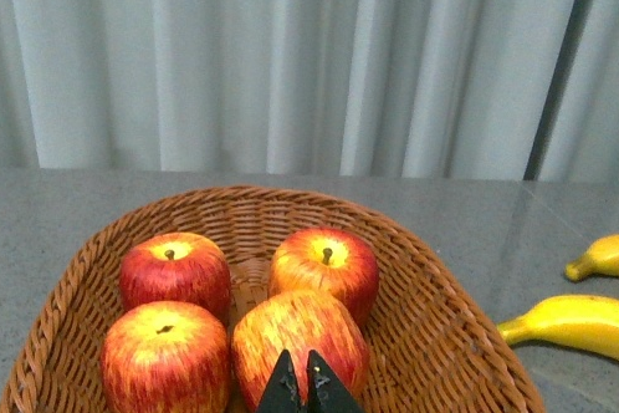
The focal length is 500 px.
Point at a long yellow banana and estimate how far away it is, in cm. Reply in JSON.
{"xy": [602, 326], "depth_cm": 33.0}
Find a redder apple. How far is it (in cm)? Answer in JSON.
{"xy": [165, 355], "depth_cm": 23.1}
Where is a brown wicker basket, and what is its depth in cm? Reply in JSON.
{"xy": [453, 401], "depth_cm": 25.5}
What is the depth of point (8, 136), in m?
0.674
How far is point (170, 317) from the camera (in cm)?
25.8
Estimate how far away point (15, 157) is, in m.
0.692
